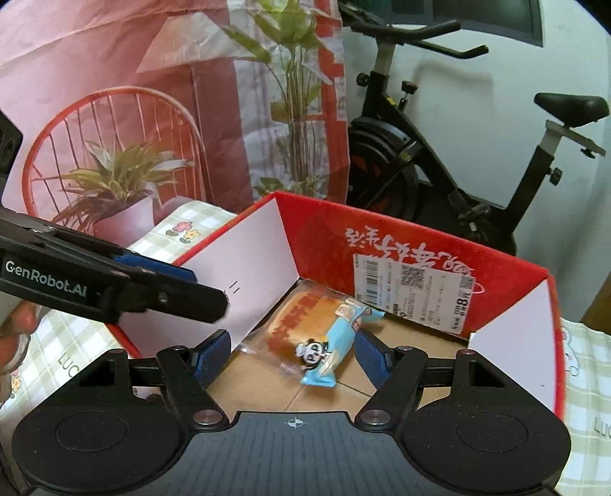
what depth is the spot at (244,366) at
No need to be exact.
Answer: 285 millimeters
What's the depth of the spot at (414,225) in this frame? No need to be exact.
Answer: 243 millimeters
Give the depth of the spot at (236,117) relative to the camera. No need to be exact.
Answer: 601 millimeters
Can you tell how far the spot at (368,324) is from the camera? No need to be exact.
Answer: 314 millimeters
Which one is more in the foreground, the spot at (293,111) or the spot at (275,235)?
Answer: The spot at (275,235)
Find the depth of the spot at (474,187). No need to be exact.
Answer: 952 millimeters
Distance between the spot at (275,235) and the spot at (293,111) please
No need to be exact.
Answer: 537 millimeters
How far does the spot at (368,324) sit from the spot at (414,225)? No need to be exact.
Answer: 128 millimeters
